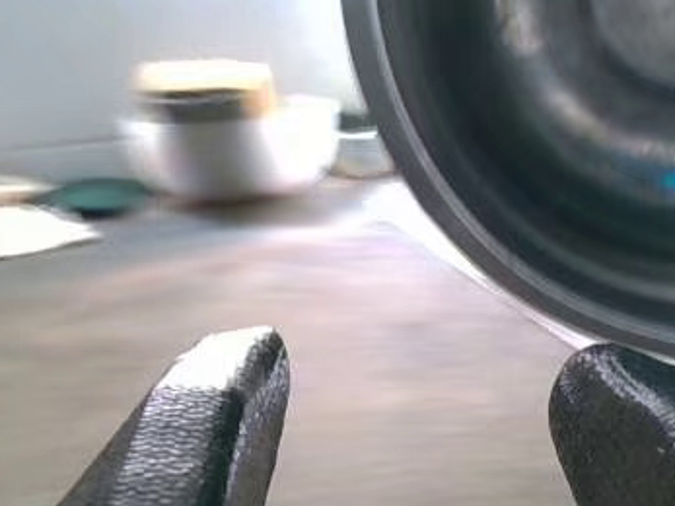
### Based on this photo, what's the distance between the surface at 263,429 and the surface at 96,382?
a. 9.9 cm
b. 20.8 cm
b

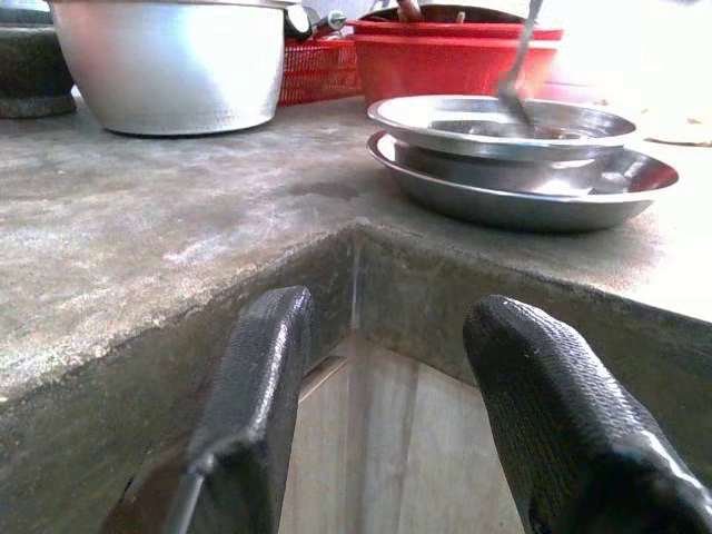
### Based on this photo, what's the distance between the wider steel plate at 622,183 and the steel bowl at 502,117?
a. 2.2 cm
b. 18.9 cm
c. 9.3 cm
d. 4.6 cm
c

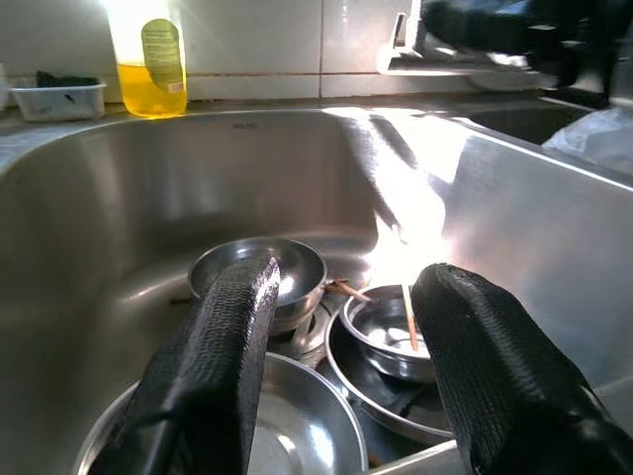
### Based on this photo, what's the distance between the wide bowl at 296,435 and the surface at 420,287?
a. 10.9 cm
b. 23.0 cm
b

